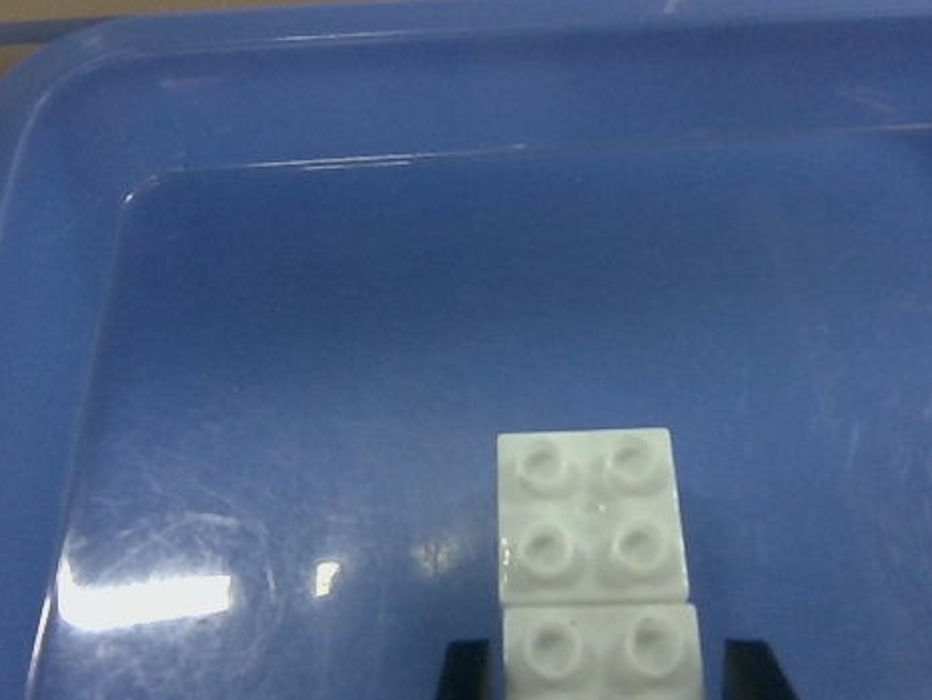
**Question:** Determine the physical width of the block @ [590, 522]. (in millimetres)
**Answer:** 31mm

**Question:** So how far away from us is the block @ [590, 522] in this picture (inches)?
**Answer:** Approximately 6in.

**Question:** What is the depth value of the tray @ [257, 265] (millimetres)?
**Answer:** Roughly 217mm from the viewpoint.

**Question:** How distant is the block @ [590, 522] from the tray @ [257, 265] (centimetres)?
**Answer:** I'd say 11cm.

